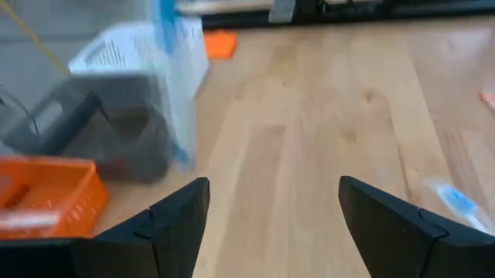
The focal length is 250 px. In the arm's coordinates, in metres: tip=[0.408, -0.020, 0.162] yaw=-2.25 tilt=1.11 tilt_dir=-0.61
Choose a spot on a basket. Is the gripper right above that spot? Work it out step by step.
Basket: at (54, 184)
Spot straight below the gripper: below the image
Error right in the image ≈ -0.297 m
Error up in the image ≈ 0.124 m
Image right, in the arm's axes = (cos(yaw), sin(yaw)) = (cos(-2.25), sin(-2.25)) = (-0.628, -0.778)
Image up, in the arm's axes = (-sin(yaw), cos(yaw)) = (0.778, -0.628)
Move = error right × image right + error up × image up = -0.297 × (-0.628, -0.778) + 0.124 × (0.778, -0.628) = (0.283, 0.153) m
Target = tip + move = (0.408, -0.020) + (0.283, 0.153) = (0.691, 0.133) m
Length of the move = √(0.283² + 0.153²) = 0.322 m
Lined up (within 0.02 m)? 0.322 ≥ 0.02, so no
